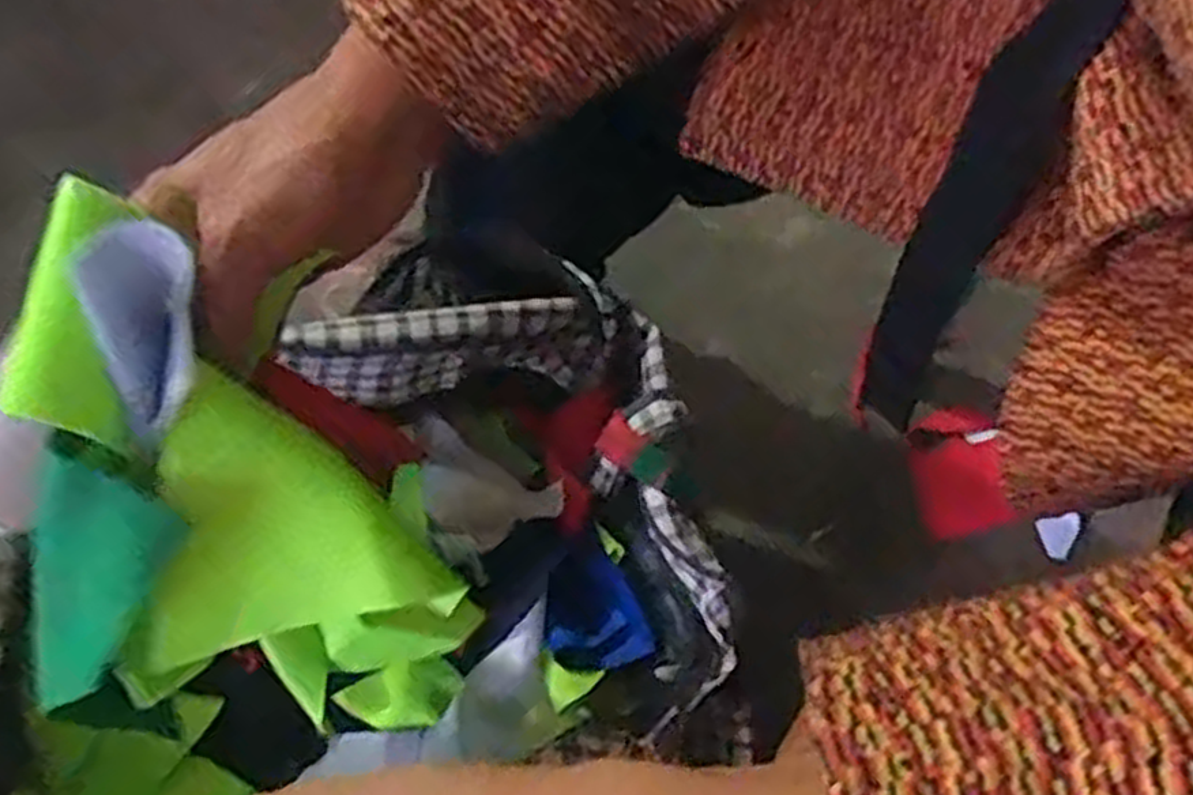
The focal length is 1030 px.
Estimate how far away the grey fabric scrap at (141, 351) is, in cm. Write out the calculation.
Opposite edges: (92, 237), (169, 430)
True span ≈ 6.1 cm
Apparent span = √((169 − 92)² + (430 − 237)²) = 208 px
Distance = focal length × true span ÷ apparent span = 1030 × 6.1 ÷ 208 = 30.2 cm
